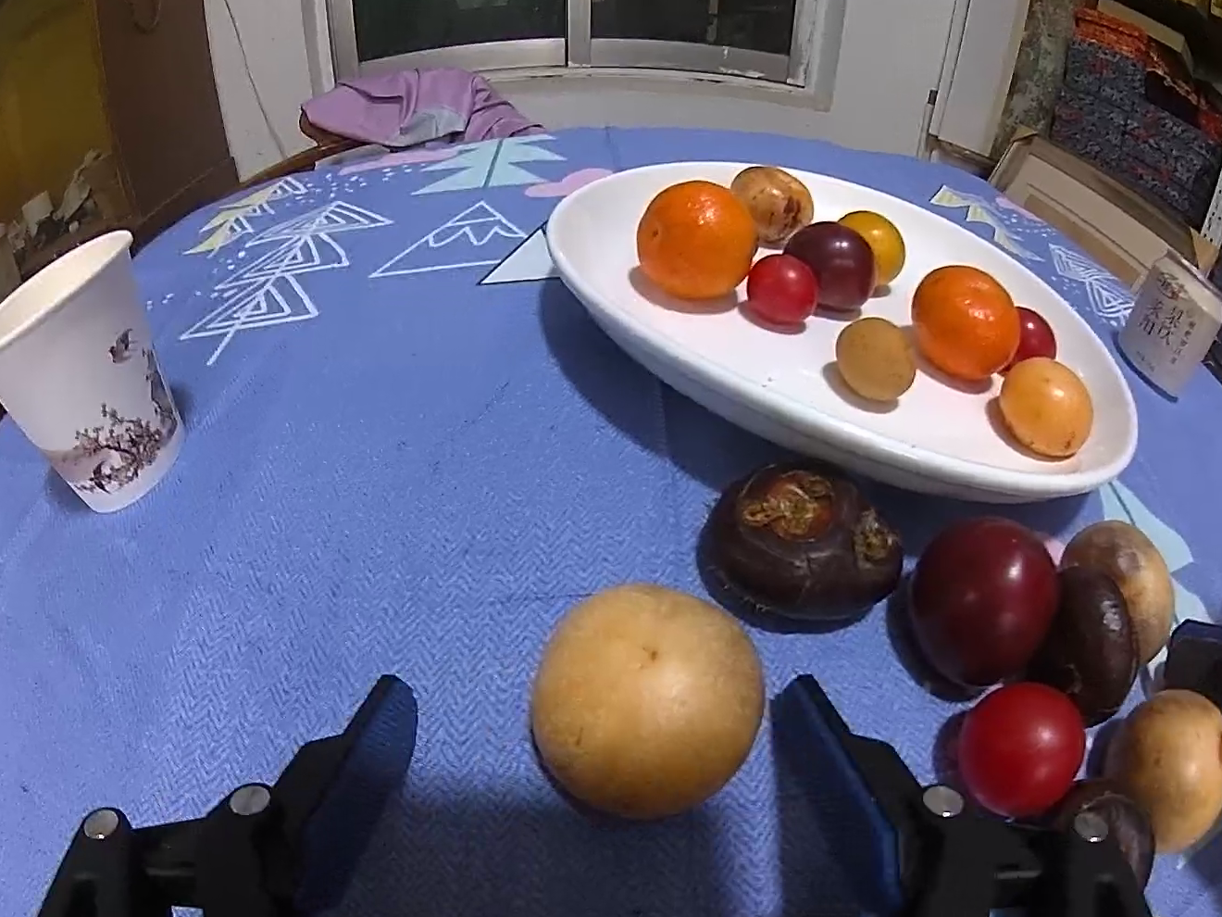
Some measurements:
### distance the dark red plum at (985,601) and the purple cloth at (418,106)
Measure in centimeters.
about 103.0 centimeters

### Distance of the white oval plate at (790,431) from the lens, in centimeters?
about 13.1 centimeters

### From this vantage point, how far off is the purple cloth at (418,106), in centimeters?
about 71.3 centimeters

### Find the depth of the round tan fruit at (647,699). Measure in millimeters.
about 91 millimeters

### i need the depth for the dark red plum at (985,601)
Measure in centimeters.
about 10.1 centimeters

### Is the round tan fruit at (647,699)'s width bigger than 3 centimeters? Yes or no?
yes

